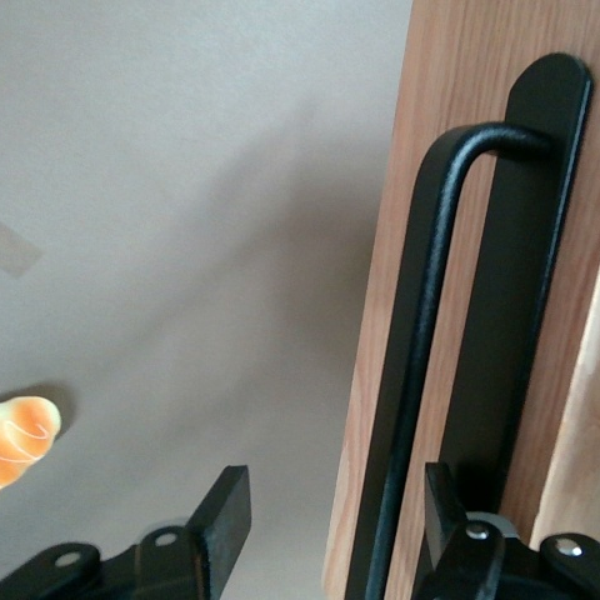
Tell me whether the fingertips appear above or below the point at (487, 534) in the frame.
Above.

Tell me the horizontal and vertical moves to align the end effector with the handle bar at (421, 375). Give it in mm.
25 millimeters to the right and 41 millimeters up.

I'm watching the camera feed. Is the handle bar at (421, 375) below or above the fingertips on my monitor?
Above.

